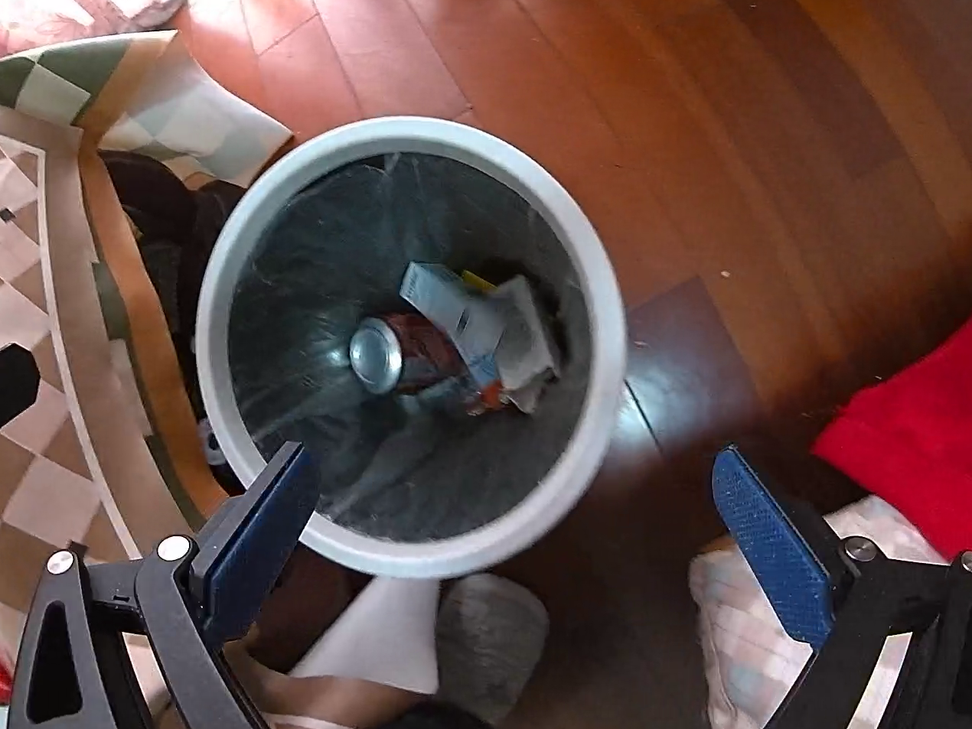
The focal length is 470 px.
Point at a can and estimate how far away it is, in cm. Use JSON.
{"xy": [397, 353], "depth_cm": 37.4}
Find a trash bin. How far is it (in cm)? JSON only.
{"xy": [435, 494], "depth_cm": 30.0}
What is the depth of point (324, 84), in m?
0.554
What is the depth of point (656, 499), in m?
0.467
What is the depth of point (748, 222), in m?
0.469
